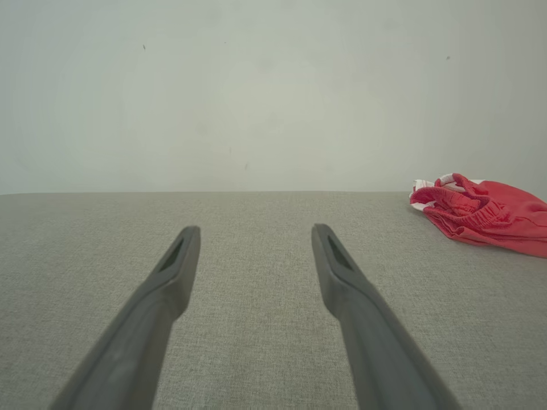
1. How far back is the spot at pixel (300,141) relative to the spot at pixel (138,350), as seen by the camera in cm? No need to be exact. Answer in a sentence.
That's about 55 cm.
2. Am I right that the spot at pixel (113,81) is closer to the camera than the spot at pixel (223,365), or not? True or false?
False.
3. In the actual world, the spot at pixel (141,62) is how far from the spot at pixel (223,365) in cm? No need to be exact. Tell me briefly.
About 61 cm.
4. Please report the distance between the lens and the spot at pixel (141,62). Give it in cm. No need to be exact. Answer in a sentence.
I'd say 58 cm.
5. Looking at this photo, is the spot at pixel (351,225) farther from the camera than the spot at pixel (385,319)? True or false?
True.
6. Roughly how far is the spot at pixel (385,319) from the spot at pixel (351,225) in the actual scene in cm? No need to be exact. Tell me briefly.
roughly 29 cm
